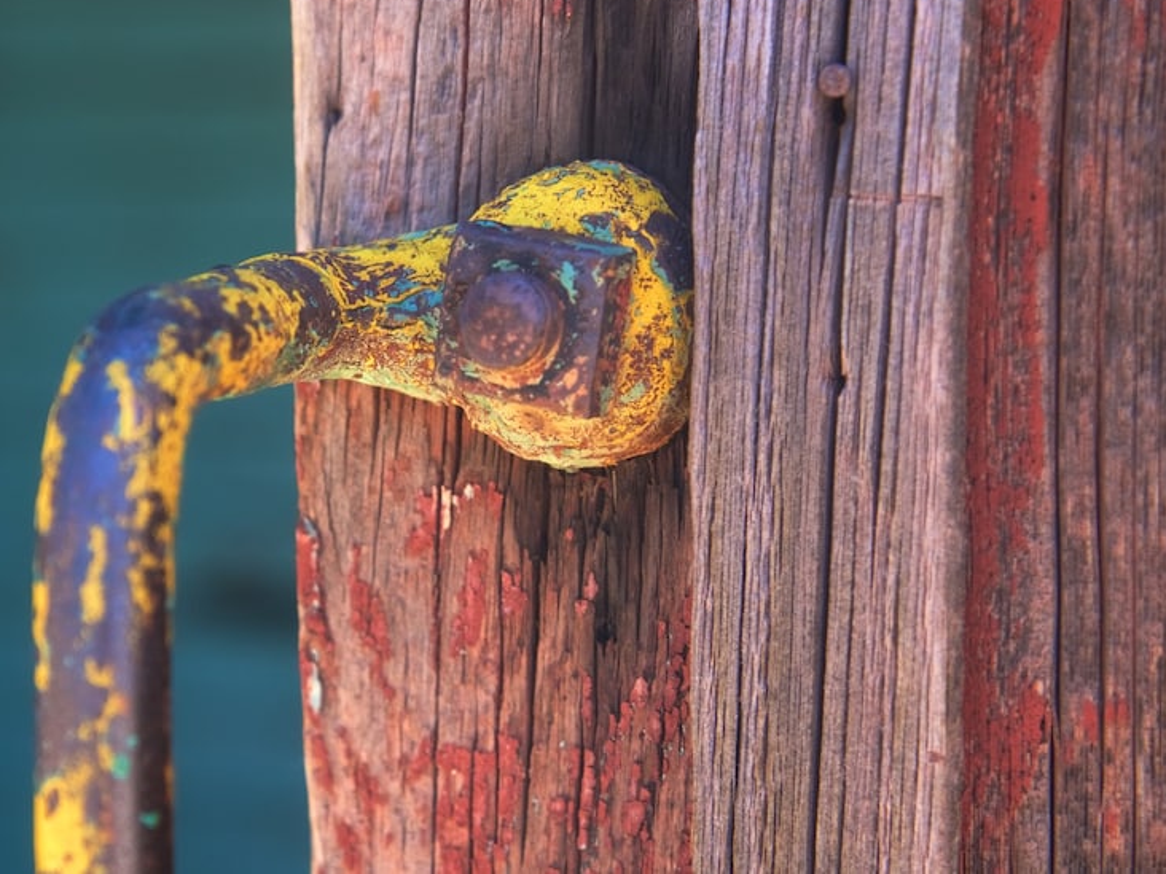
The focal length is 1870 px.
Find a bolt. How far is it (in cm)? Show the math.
Pixel: (508, 320)
Edge pixels: (459, 343), (558, 296)
Apparent span = sqrt((558 - 459)^2 + (343 - 296)^2) = 110 px
True span: about 1.9 cm
Distance from the camera = focal length * true span / apparent span = 1870 * 1.9 / 110 = 32.3 cm
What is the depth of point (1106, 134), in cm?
31.6
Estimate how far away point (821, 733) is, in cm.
32.7
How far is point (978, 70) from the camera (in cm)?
31.9
